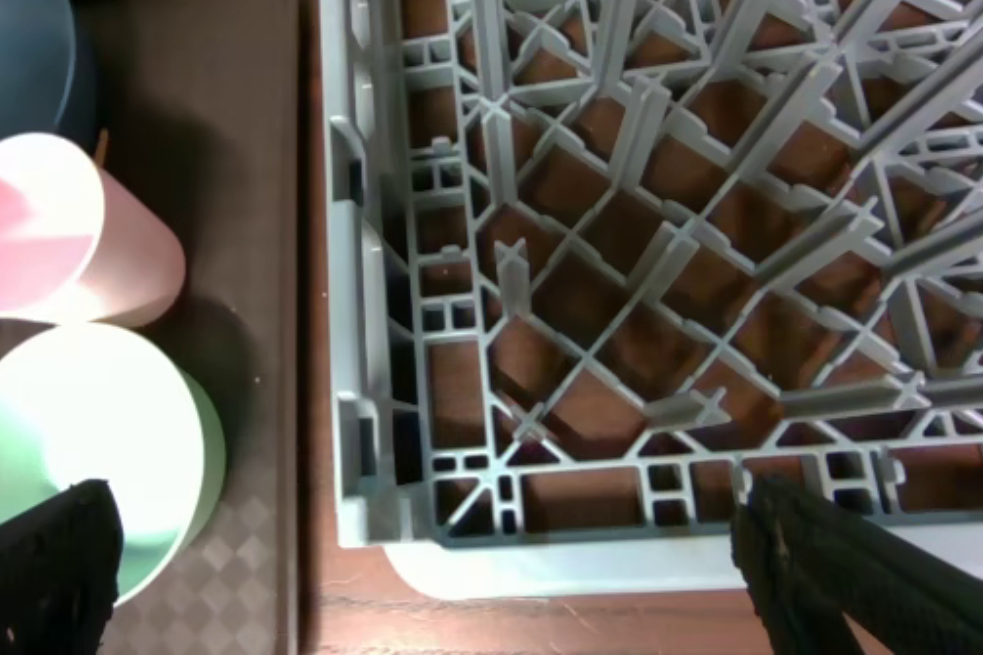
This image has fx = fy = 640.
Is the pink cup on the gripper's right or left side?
Left.
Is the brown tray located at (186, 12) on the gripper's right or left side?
Left.
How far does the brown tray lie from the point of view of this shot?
~36.3 centimeters.
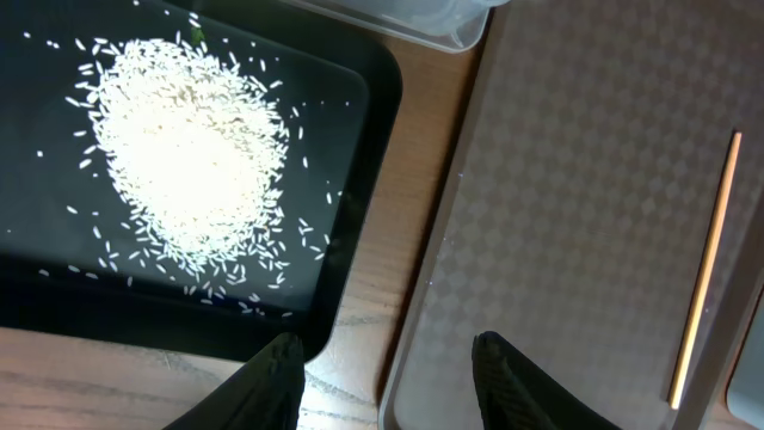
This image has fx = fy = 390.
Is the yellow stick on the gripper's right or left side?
Right.
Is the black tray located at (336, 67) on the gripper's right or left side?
Left.
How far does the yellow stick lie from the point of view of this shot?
~31.9 centimeters.
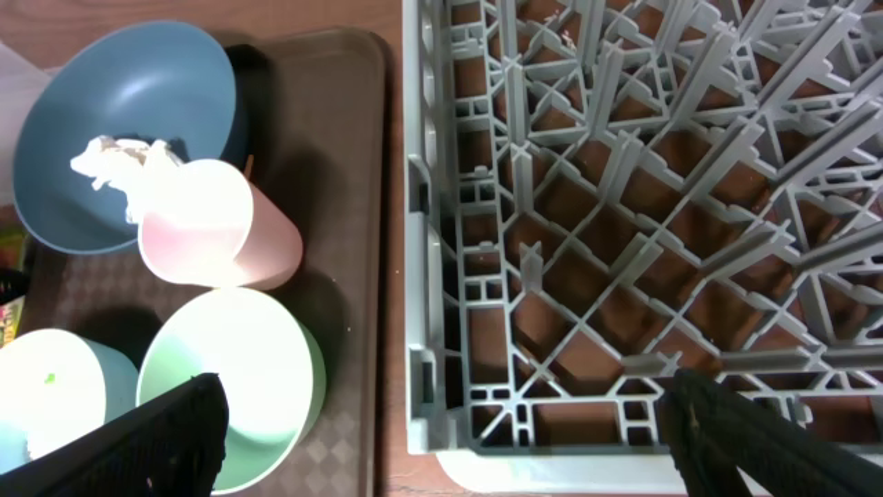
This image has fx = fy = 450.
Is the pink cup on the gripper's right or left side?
Left.
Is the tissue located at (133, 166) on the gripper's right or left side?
Left.
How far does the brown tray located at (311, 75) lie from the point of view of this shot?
~38.1 centimeters.
